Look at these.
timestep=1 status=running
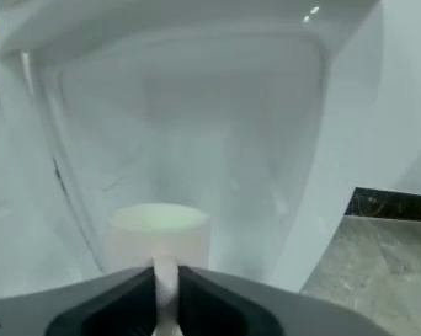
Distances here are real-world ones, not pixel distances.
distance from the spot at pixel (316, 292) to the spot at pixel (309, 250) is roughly 25.4 centimetres
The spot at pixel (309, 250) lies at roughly 15.7 centimetres from the camera.
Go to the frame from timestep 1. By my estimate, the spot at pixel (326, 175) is 12.9 centimetres from the camera.
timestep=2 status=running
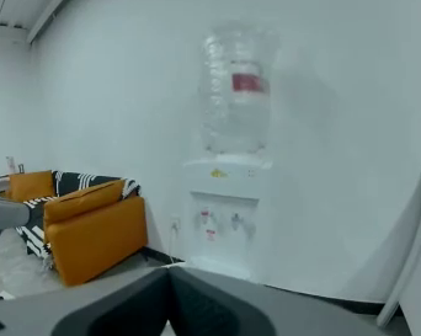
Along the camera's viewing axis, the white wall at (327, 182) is 80.6 centimetres out.
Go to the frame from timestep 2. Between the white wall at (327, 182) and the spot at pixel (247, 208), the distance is 47.2 centimetres.
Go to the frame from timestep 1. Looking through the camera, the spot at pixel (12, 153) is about 13.4 centimetres away.
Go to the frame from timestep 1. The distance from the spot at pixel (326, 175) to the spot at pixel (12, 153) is 30.0 centimetres.
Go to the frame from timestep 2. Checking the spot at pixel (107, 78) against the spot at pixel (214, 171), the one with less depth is the spot at pixel (214, 171).
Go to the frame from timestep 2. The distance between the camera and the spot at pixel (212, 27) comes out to 61.2 centimetres.
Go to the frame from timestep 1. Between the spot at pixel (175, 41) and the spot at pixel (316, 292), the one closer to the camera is the spot at pixel (175, 41).
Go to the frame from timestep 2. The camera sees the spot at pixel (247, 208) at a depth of 58.5 centimetres.
